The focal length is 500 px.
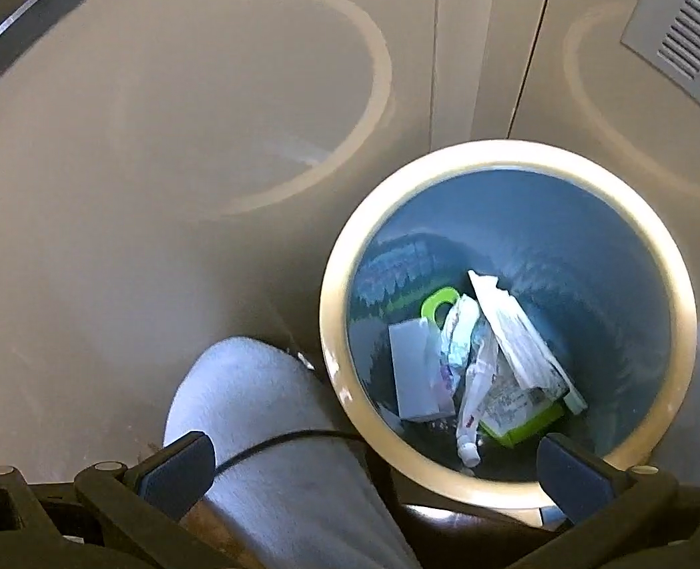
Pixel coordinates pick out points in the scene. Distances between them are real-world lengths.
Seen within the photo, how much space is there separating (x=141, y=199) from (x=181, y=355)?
0.539 ft

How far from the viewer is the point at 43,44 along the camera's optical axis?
129 mm

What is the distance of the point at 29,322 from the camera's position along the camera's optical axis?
20.7 centimetres

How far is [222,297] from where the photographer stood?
1.144 feet

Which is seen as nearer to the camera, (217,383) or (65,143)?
(65,143)

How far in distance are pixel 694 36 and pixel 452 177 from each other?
214mm

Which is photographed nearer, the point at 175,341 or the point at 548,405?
the point at 175,341

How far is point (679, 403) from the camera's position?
0.278 m

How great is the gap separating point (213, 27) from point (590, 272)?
400mm

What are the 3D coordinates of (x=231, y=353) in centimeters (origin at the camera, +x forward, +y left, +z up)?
(34.9, 8.6, -4.9)

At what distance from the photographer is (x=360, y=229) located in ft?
1.186

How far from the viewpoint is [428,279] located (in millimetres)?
533

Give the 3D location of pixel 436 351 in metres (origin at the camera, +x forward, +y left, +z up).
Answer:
(0.492, -0.087, -0.068)

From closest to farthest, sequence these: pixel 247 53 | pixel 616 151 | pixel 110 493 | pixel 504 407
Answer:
pixel 110 493 → pixel 247 53 → pixel 616 151 → pixel 504 407

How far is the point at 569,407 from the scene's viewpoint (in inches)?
19.22

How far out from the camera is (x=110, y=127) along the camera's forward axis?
7.05 inches

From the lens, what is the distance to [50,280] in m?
0.204

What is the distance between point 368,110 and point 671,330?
0.272 meters

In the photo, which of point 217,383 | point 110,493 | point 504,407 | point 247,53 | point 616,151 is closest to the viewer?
point 110,493

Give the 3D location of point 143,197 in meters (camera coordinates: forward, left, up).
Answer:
(0.223, 0.100, 0.043)

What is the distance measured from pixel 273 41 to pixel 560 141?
291 mm

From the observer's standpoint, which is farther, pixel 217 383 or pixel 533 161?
pixel 533 161

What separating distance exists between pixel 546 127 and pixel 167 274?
1.099 ft
